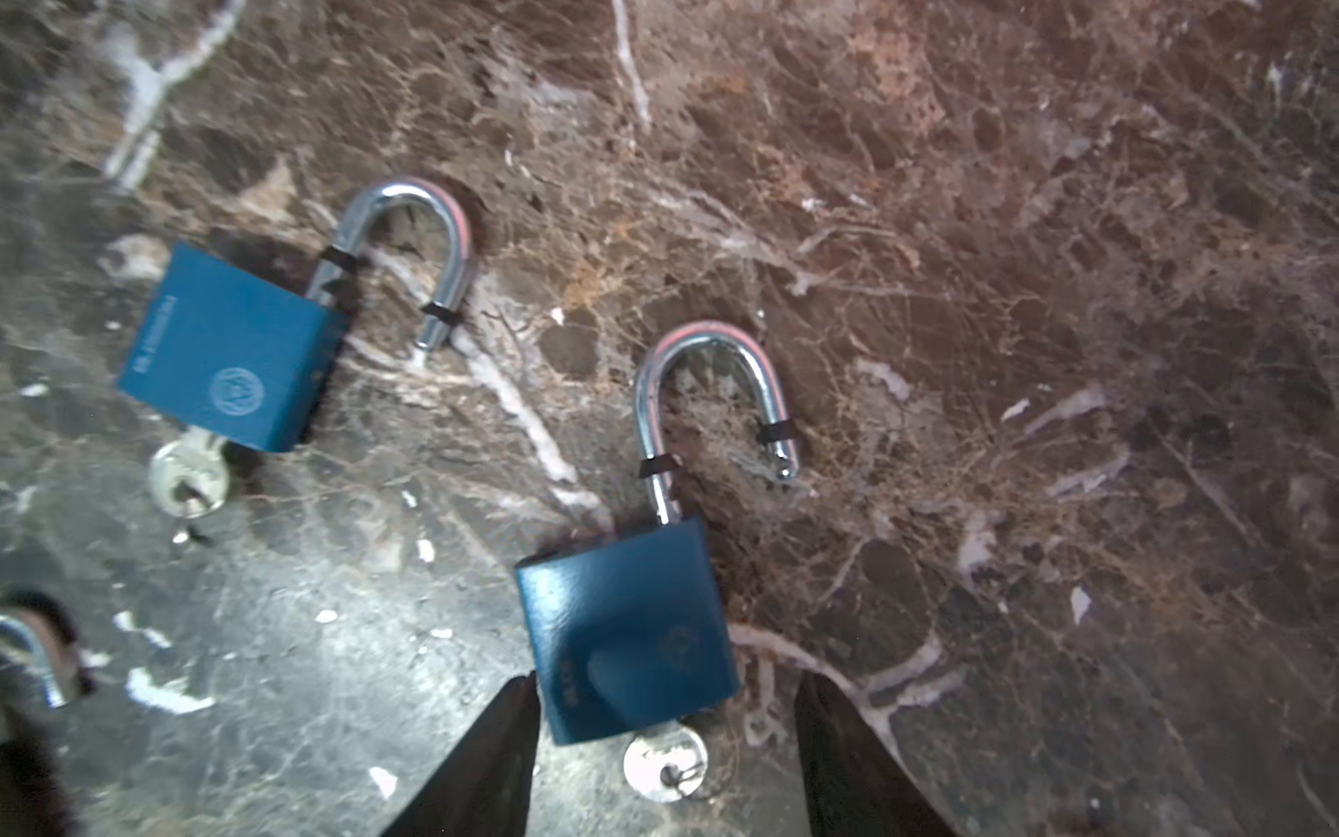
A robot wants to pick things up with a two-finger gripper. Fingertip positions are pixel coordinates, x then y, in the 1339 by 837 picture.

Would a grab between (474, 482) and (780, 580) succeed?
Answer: No

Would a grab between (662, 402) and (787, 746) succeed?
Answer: No

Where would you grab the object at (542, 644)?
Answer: [[499, 654], [761, 578]]

